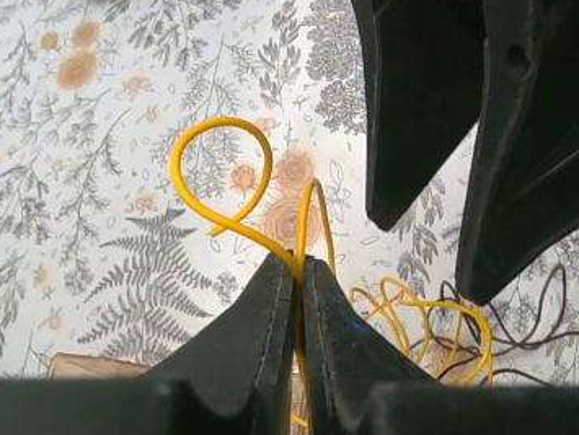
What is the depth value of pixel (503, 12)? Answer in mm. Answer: 159 mm.
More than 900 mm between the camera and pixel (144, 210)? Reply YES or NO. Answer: NO.
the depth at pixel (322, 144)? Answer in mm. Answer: 468 mm.
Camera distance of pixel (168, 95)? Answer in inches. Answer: 20.8 in.
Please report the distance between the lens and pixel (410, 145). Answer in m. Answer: 0.247 m.
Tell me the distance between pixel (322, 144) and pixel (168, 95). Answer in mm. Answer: 145 mm.
